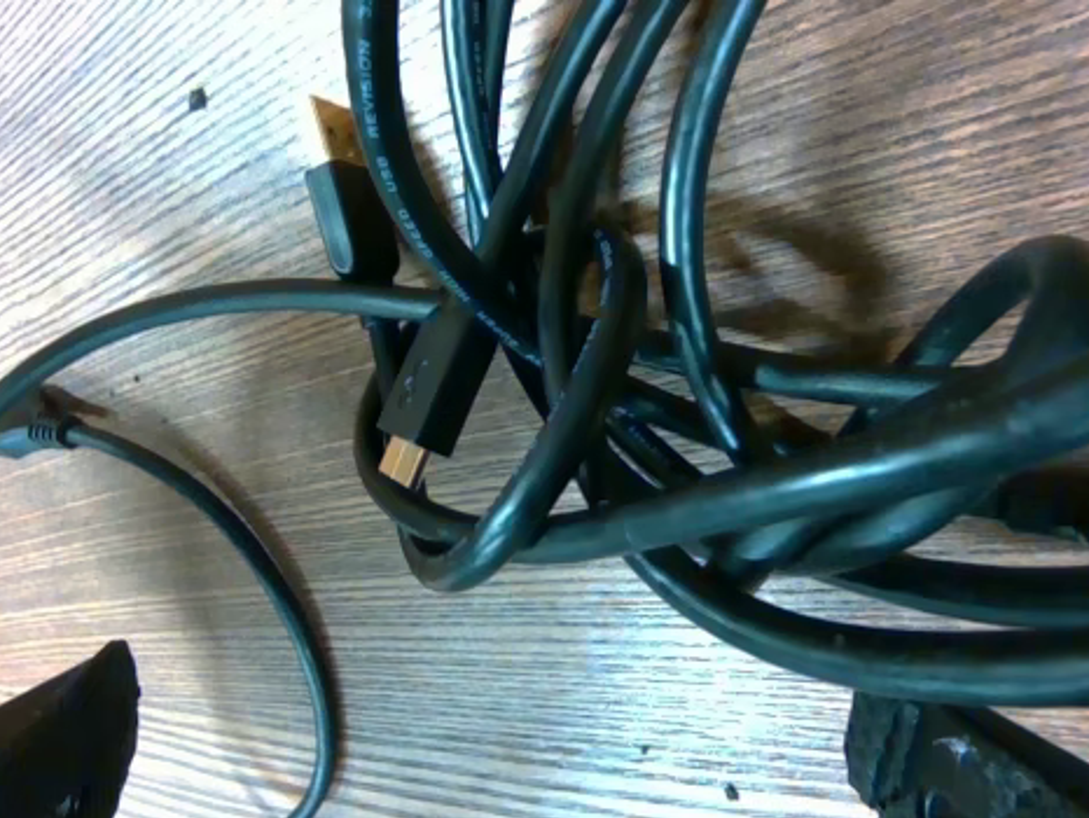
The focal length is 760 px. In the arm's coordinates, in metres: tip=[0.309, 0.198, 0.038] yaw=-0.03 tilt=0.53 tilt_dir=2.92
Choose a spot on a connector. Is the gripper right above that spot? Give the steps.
Connector: pixel (31, 428)
Where the gripper would land: (642, 536)
Offset right in the picture ≈ -0.179 m
Offset up in the picture ≈ -0.009 m, ignoring height (the point only appears above the landing spot because of the viewpoint)
Picture right, in the arm's axes = (cos(yaw), sin(yaw)) = (cos(-0.03), sin(-0.03)) = (1.000, -0.030)
Picture up, in the arm's axes = (-sin(yaw), cos(yaw)) = (0.030, 1.000)
Move = offset right × picture right + offset up × picture up = -0.179 × (1.000, -0.030) + (-0.009) × (0.030, 1.000) = (-0.179, -0.004) m
Goal = tip + move = (0.309, 0.198) + (-0.179, -0.004) = (0.130, 0.194) m
Length of the move = √((-0.179)² + (-0.004)²) = 0.179 m
Lined up (within 0.02 m)? 0.179 ≥ 0.02, so no
